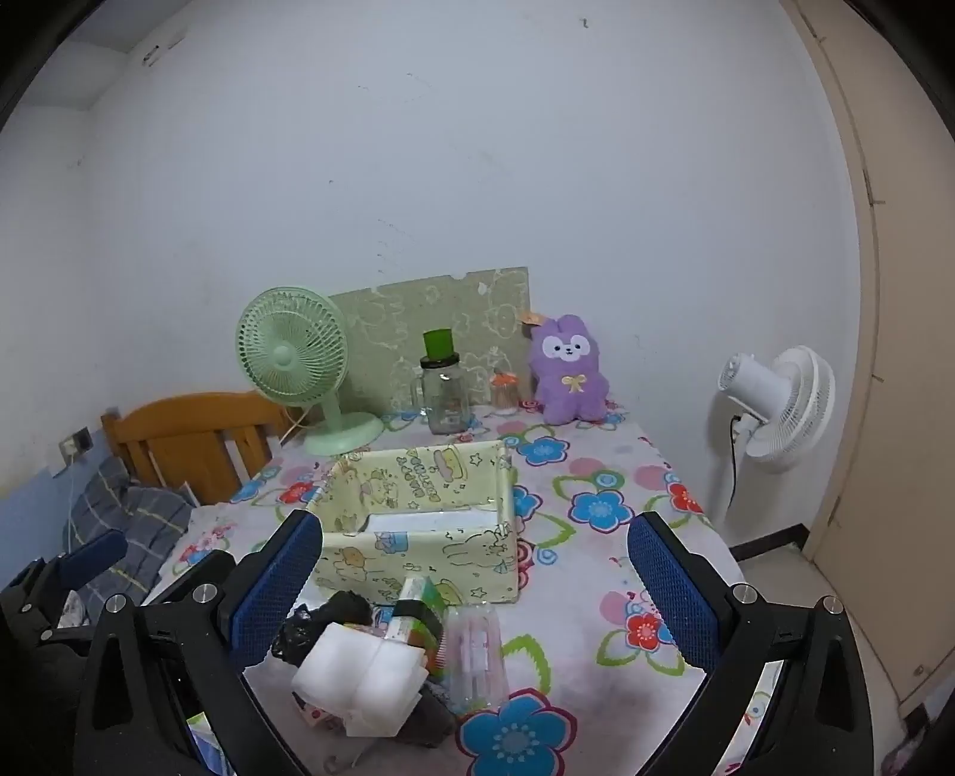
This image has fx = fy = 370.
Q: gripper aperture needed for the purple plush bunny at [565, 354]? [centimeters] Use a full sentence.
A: A grasp on the purple plush bunny at [565, 354] requires a jaw opening of about 11.7cm.
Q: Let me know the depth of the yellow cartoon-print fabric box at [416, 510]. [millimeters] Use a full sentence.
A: Measured from the camera, the yellow cartoon-print fabric box at [416, 510] is 433mm away.
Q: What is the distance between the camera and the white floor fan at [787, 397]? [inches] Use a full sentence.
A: The z-distance from the camera to the white floor fan at [787, 397] is 21.8in.
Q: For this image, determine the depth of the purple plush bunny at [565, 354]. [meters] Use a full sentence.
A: The purple plush bunny at [565, 354] has a depth from the camera of 0.654m.
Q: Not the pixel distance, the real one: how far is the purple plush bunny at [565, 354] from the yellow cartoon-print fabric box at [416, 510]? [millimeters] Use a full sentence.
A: The segment joining the purple plush bunny at [565, 354] and the yellow cartoon-print fabric box at [416, 510] has a length of 395mm.
